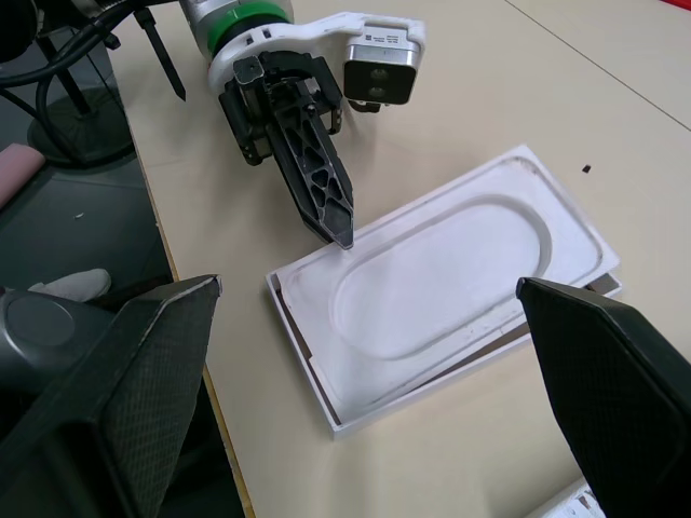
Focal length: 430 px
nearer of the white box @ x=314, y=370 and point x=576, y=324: Point x=576, y=324.
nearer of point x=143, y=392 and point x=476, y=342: Point x=143, y=392.
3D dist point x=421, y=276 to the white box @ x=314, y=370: 7.6 cm.
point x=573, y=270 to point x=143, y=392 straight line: 21.8 cm.
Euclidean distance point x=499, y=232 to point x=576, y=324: 16.5 cm.
